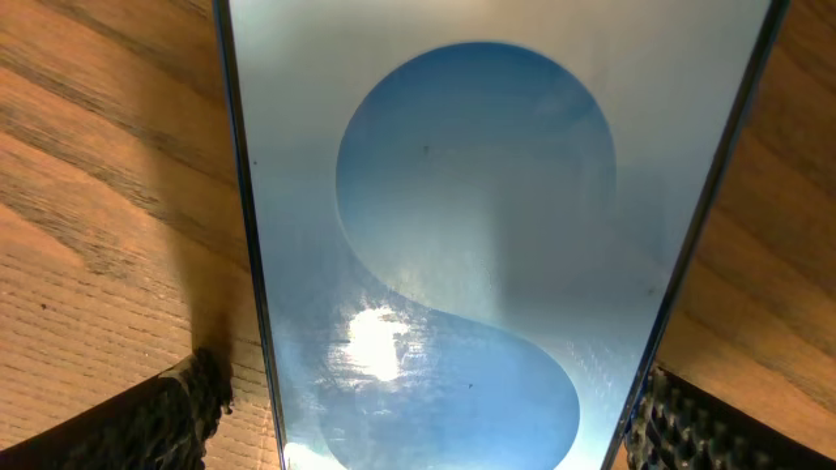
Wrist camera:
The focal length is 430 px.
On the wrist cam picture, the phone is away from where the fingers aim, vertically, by 5.6 centimetres up.
